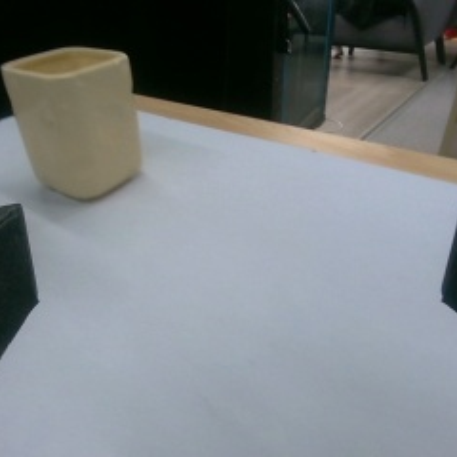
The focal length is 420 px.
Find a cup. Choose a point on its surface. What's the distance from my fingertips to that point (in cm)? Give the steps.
Where the fingertips would meet: pixel (241, 252), depth ≈ 11.2 cm
Cup: pixel (67, 82), depth ≈ 30.5 cm
Forward = object depth − fingertip depth = 30.5 − 11.2 = 19.3 cm
Right of the fingertips ≈ -11.3 cm
Down from the fingertips ≈ -11.4 cm
Total distance = √(forward² + right² + down²) = √(19.3² + (-11.3)² + (-11.4)²) = 25.1 cm
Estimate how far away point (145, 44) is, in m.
1.359
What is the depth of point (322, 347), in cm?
22.6
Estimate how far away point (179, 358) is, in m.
0.225
